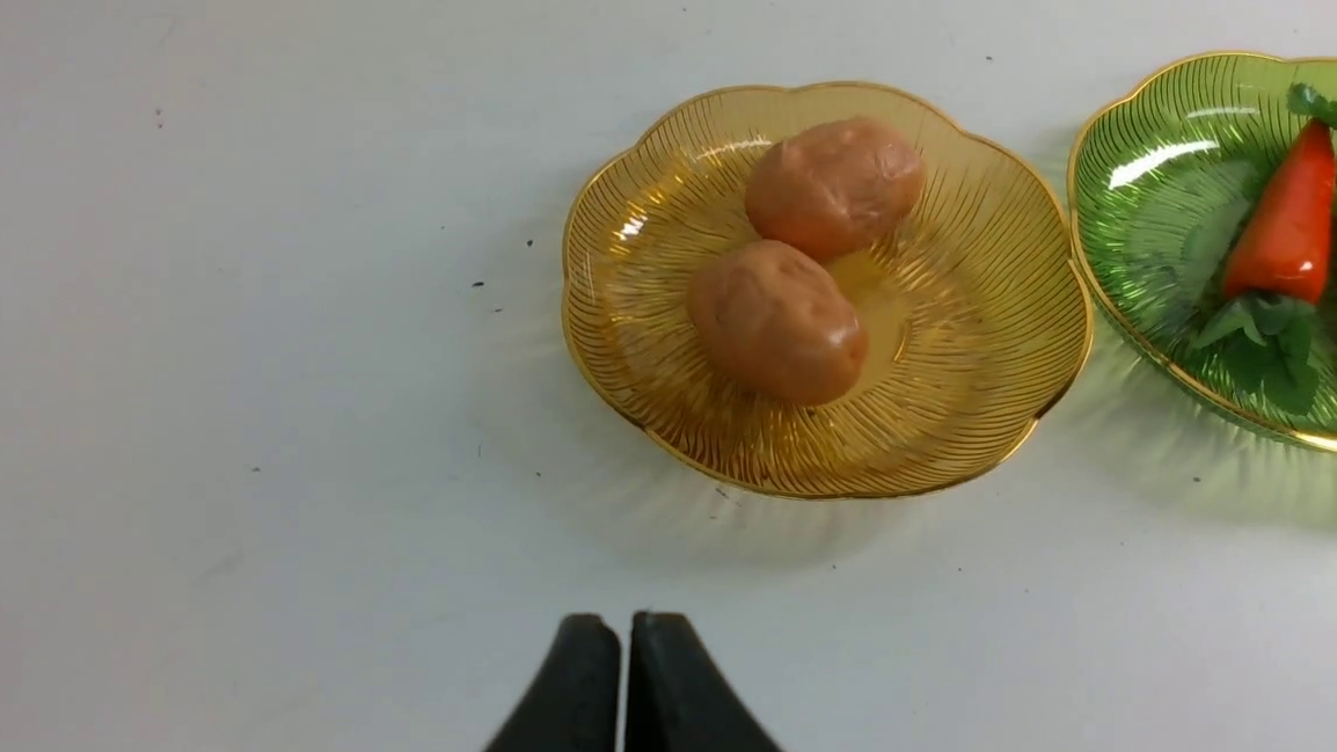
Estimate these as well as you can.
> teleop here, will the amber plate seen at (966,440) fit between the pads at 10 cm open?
no
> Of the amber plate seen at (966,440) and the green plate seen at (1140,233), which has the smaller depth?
the amber plate
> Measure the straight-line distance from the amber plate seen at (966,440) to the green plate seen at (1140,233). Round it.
17 cm
